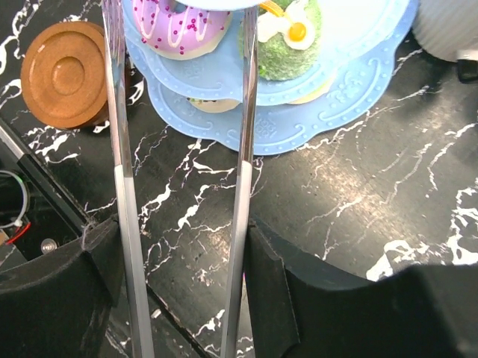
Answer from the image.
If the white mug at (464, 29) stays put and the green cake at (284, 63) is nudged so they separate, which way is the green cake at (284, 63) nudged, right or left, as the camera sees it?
left
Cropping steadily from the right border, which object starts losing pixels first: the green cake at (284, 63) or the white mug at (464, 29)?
the white mug
